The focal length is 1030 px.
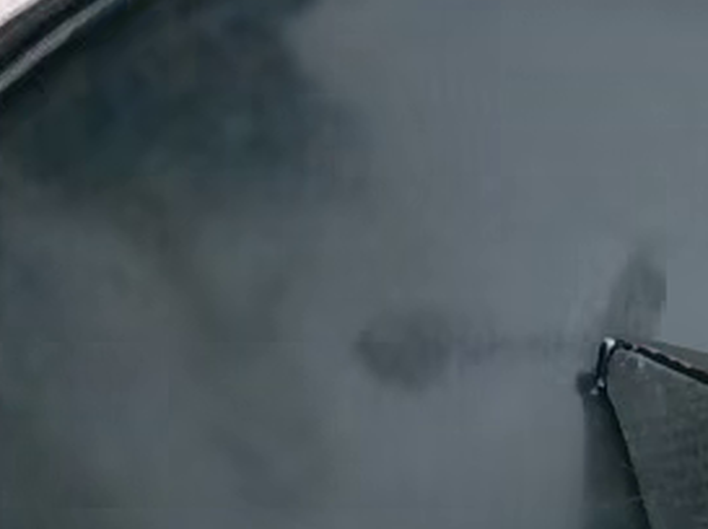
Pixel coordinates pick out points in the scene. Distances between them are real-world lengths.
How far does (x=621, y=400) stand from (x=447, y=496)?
0.063 feet

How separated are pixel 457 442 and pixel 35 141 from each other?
5.4 centimetres

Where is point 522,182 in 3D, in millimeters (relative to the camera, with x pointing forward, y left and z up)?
(118, -18, 9)

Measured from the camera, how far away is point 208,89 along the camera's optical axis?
11.7cm

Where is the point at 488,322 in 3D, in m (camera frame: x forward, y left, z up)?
(0.110, -0.013, -0.006)

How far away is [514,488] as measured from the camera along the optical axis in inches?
4.03

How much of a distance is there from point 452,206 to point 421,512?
34 mm

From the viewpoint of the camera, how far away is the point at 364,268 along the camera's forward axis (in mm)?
111

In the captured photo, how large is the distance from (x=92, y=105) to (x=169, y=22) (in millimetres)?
15

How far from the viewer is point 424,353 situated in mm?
108

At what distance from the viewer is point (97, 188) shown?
10.8 centimetres

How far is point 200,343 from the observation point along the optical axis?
10.3 cm

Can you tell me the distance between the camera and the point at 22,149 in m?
0.107

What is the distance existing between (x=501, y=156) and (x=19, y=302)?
0.056 meters

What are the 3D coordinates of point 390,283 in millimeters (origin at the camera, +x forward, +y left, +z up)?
(110, -4, -2)

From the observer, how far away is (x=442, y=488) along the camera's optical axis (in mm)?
102

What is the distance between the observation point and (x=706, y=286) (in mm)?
116
